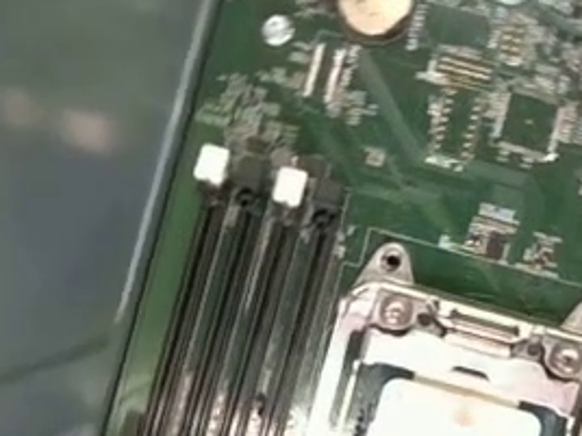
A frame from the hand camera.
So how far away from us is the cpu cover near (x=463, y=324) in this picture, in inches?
8.7 inches
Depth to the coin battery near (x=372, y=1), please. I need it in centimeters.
22.6 centimeters
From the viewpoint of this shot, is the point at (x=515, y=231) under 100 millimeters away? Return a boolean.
false
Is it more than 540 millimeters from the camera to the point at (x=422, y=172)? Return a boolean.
false
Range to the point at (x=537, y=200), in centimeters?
22.5 centimeters
